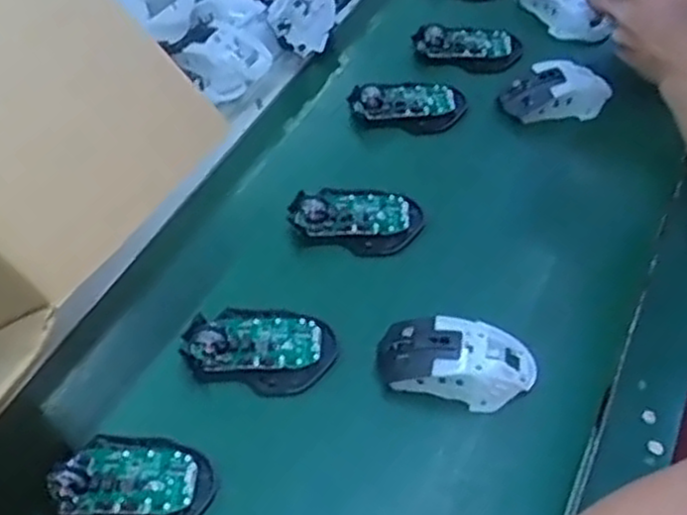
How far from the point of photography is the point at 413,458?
0.54 m

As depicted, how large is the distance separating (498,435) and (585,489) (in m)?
0.07

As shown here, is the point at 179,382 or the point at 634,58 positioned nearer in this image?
the point at 179,382

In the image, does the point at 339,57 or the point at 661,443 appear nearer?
the point at 661,443

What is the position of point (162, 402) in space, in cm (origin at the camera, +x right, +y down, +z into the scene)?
(-13.4, 10.7, 57.2)

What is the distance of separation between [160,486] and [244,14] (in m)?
0.50

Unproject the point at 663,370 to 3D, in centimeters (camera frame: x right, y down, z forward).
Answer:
(23.9, 8.5, 57.0)

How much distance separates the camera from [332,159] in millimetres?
817

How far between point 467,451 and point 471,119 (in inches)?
13.51

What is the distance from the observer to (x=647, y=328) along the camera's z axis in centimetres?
59.8

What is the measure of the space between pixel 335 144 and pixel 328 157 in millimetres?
23

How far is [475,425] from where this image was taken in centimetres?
56.4

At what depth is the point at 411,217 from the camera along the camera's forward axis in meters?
0.68

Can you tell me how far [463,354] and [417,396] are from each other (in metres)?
0.05

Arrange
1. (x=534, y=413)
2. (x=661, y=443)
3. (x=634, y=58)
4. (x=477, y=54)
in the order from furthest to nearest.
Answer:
(x=477, y=54)
(x=634, y=58)
(x=534, y=413)
(x=661, y=443)

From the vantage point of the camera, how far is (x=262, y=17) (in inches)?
32.89

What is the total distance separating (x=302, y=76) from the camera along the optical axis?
2.902ft

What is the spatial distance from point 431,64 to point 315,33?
13.0 centimetres

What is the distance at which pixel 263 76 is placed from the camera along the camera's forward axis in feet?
2.56

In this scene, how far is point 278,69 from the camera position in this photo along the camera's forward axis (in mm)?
793

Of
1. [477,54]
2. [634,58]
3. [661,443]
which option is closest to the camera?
[661,443]

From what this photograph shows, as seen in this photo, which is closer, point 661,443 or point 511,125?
point 661,443

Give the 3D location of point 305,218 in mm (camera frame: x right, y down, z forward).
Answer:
(-33, -34, 672)
